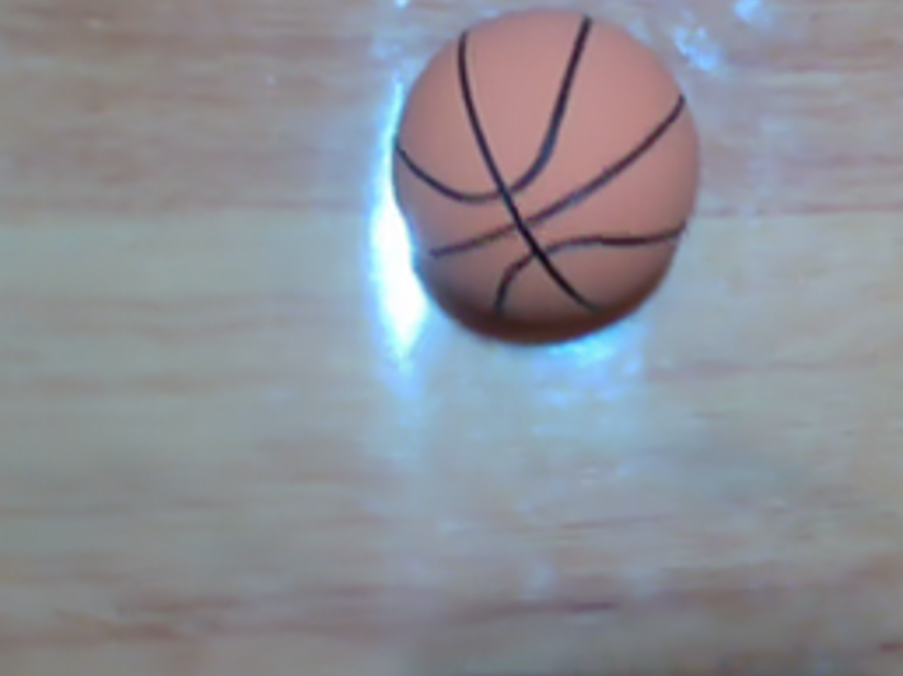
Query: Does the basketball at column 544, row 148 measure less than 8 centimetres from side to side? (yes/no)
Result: Yes.
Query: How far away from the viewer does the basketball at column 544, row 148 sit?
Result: 11 inches.
